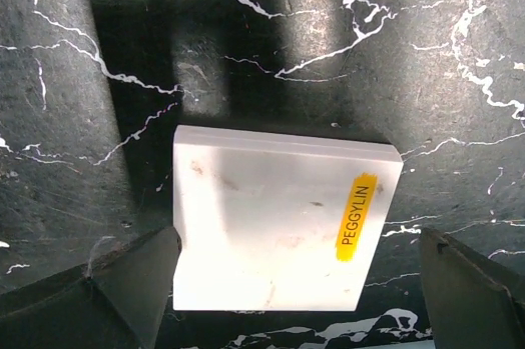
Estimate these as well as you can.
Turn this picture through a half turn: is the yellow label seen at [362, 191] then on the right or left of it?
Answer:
Left
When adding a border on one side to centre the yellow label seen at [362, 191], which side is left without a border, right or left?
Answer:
Left
